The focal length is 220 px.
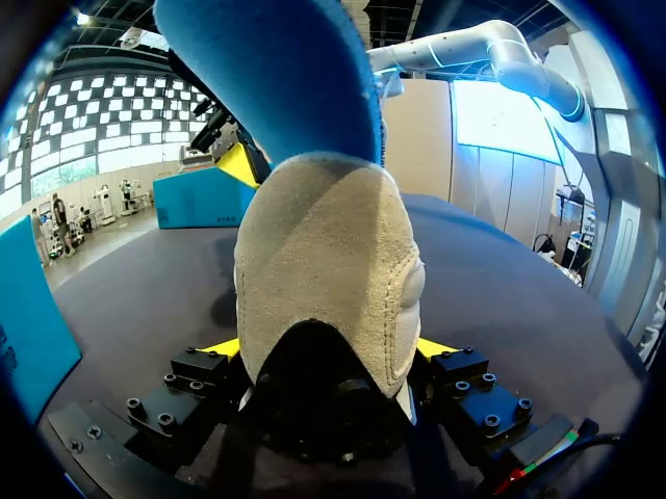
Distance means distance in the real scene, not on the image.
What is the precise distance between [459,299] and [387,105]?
228.3cm

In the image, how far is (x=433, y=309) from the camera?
0.190 m

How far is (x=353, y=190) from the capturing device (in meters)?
0.070

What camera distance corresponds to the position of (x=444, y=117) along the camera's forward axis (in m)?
1.642

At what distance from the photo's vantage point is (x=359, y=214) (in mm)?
70

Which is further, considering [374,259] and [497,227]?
[497,227]

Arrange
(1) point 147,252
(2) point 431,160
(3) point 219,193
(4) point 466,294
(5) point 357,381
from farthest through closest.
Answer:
1. (2) point 431,160
2. (3) point 219,193
3. (1) point 147,252
4. (4) point 466,294
5. (5) point 357,381

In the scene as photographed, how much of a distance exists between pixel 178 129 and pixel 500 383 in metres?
6.832

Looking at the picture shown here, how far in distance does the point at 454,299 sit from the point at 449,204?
27.67 inches

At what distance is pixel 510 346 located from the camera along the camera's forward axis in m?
0.128

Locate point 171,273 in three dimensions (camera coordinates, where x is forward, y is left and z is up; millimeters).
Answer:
(252, 227, -27)

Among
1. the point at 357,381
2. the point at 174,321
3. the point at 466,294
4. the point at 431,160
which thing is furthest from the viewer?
the point at 431,160

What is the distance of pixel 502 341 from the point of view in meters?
0.136

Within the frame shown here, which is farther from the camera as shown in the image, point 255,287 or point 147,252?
point 147,252

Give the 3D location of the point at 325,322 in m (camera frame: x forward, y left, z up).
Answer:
(0.069, 0.002, -0.022)

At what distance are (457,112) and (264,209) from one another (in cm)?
227.9

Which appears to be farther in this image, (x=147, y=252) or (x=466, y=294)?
(x=147, y=252)

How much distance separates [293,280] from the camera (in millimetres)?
71

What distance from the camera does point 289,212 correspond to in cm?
7.1

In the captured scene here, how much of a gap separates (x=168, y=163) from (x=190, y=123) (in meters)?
1.411

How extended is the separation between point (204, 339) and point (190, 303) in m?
0.066

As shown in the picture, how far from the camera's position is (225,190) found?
0.427 meters

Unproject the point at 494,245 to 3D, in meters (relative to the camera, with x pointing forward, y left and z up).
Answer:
(0.347, -0.323, 0.017)
